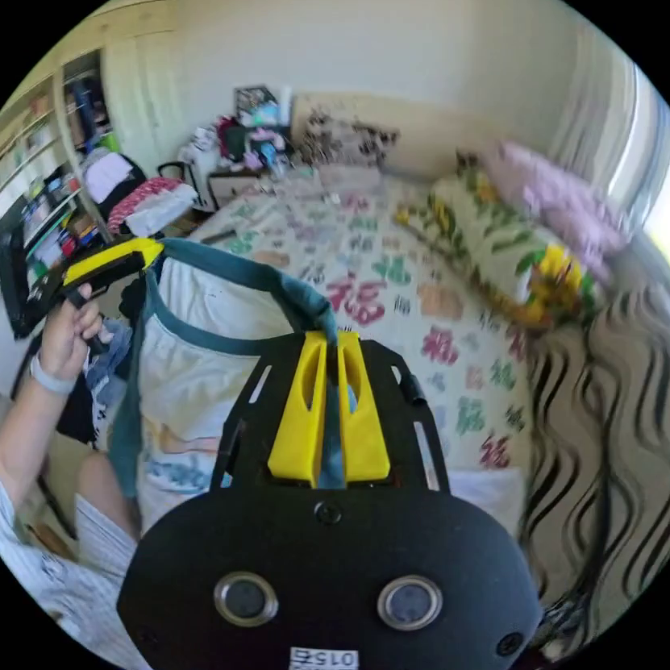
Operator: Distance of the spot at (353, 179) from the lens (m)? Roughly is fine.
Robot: 1.28
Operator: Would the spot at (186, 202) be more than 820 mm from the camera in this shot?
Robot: Yes
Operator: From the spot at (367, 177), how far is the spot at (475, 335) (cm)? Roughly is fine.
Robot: 122
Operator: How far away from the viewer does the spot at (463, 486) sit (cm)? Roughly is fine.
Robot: 44
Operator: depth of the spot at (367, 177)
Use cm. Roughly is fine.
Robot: 130
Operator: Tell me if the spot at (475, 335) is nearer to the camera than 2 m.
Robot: Yes
